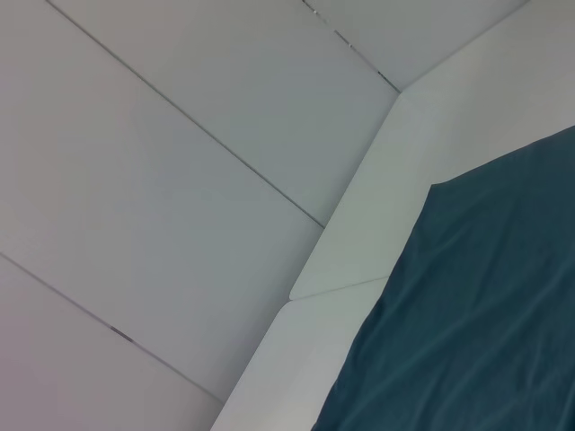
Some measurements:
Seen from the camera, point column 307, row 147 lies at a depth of 114 cm.
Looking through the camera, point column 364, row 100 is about 123 cm away.
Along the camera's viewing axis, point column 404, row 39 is 117 cm out.
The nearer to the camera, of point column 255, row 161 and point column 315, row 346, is point column 315, row 346.
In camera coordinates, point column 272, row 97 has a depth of 113 cm.
